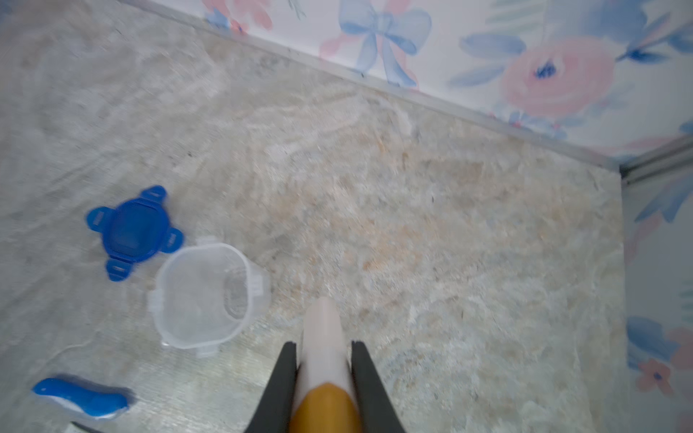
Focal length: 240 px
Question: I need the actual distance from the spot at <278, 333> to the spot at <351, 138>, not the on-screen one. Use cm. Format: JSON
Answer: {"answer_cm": 30.4}

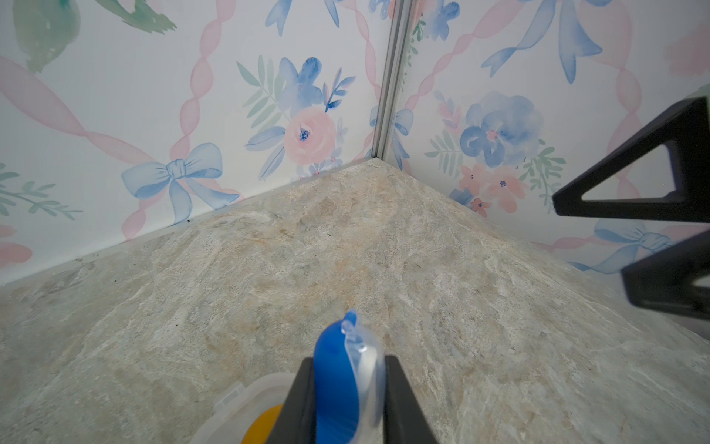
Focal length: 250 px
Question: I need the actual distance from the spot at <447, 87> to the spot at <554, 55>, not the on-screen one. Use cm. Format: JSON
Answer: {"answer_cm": 18.5}

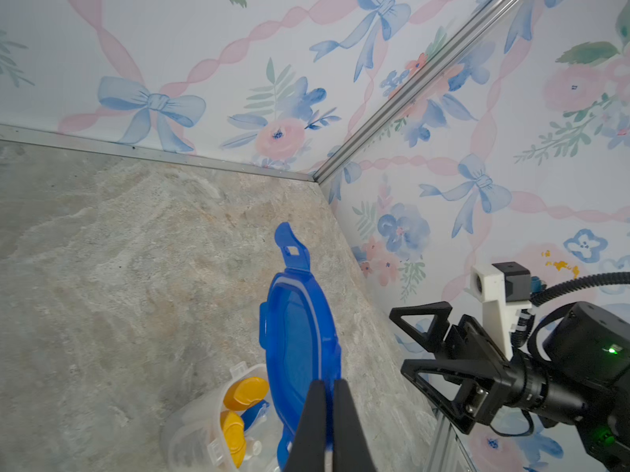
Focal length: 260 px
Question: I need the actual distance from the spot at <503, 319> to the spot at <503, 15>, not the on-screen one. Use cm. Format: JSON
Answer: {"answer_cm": 65.2}

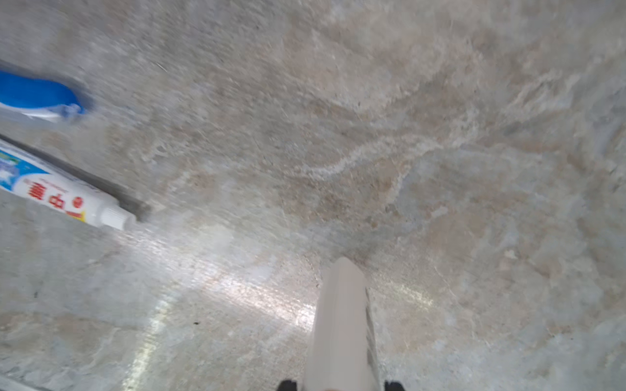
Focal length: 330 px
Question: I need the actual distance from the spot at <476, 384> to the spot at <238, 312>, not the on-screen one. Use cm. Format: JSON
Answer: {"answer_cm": 17.1}

